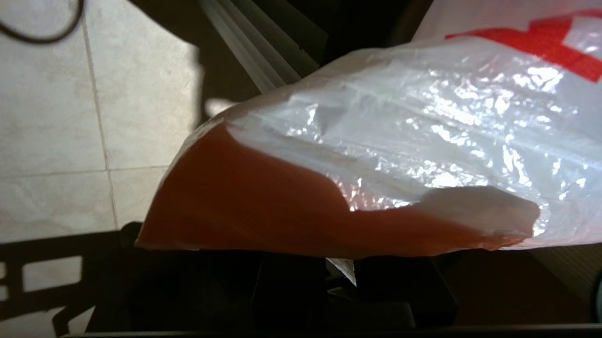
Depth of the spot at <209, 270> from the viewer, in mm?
That's 536 mm.
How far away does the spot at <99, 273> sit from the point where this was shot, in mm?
506 mm or so.
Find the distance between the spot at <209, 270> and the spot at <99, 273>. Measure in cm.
That's roughly 17.7 cm.
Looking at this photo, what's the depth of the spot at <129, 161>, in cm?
39.8 cm from the camera.
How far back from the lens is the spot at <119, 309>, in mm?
Roughly 586 mm.
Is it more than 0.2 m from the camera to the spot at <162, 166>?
Yes.
